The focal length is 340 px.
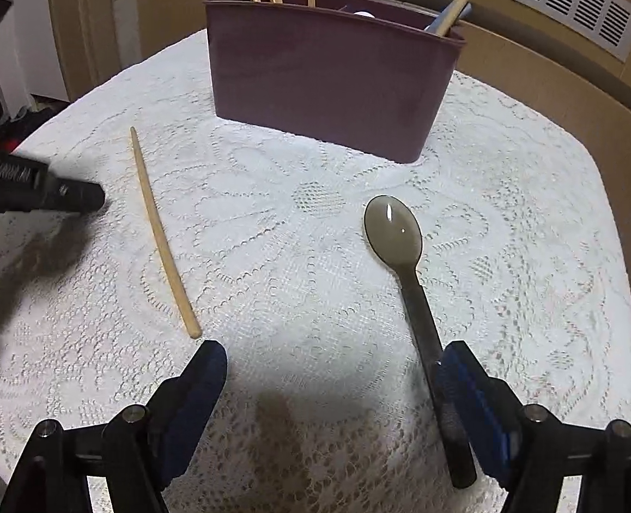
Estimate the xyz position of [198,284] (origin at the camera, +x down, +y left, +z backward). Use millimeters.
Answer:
(15, 62, -168)

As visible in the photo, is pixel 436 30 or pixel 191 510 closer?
pixel 191 510

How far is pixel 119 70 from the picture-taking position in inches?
19.91

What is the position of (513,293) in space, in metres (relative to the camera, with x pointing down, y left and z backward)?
(0.023, -0.121, -0.180)

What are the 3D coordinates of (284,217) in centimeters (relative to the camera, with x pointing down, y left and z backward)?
(-2.3, 1.9, -19.9)

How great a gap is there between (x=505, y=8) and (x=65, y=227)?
0.482 metres

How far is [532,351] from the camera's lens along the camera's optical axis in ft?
0.515

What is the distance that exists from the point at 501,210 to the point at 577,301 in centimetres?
9.0

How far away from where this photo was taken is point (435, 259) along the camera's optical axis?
19.1 centimetres

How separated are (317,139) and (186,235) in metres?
0.128

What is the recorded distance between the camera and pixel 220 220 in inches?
7.69

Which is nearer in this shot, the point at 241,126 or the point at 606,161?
the point at 241,126

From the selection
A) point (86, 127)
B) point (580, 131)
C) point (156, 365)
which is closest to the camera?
point (156, 365)

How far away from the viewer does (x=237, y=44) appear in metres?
0.203

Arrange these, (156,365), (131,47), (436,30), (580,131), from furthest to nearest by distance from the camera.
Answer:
1. (131,47)
2. (580,131)
3. (436,30)
4. (156,365)

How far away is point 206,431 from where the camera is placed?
4.95 inches

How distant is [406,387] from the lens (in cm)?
14.4

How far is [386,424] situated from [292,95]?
219 millimetres

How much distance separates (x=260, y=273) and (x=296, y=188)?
0.068 m

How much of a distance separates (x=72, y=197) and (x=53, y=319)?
0.234 ft

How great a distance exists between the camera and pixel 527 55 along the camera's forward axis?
0.968 feet

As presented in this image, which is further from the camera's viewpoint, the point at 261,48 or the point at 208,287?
the point at 261,48

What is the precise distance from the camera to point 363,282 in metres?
0.178
